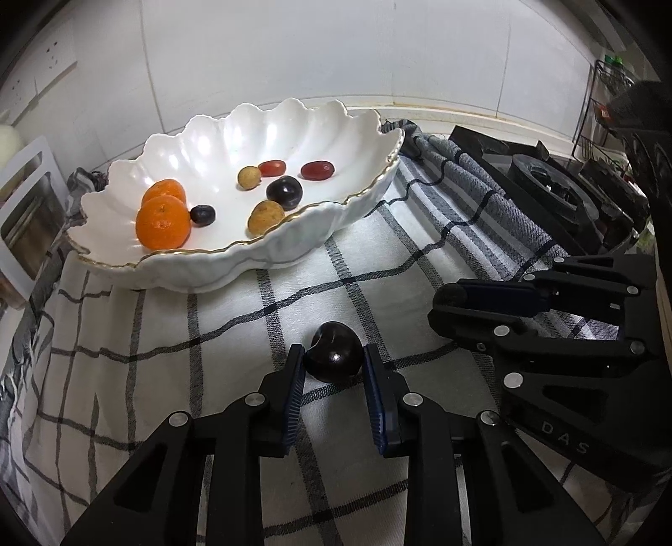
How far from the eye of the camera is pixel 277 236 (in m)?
0.102

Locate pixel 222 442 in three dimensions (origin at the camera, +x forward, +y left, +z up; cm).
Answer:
(5.7, 3.1, -4.4)

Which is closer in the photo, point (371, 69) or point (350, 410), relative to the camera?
point (350, 410)

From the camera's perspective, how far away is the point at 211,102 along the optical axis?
25.1cm

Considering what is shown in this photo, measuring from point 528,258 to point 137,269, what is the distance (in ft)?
0.780

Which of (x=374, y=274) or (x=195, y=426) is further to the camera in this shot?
(x=374, y=274)

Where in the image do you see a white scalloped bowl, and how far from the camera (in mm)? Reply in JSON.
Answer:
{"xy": [370, 189], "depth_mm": 125}

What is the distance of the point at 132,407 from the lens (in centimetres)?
10.8

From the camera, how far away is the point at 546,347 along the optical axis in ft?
0.220

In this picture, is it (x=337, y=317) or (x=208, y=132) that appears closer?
(x=337, y=317)

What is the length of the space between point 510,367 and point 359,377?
7.5 cm

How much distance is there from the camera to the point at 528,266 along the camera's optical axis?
5.83 inches

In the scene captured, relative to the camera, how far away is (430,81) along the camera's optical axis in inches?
11.82

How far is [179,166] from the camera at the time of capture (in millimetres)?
235

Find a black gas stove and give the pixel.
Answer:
(546,185)

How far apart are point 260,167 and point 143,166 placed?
13.8 centimetres

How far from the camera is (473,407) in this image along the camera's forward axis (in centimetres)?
11.2

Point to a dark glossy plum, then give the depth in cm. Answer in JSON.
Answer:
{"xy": [336, 351], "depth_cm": 11.2}

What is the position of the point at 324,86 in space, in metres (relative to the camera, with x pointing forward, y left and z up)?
(0.283, 0.012, 0.277)

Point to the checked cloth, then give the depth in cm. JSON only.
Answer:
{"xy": [139, 357], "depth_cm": 12.9}

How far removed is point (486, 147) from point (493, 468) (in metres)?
0.280
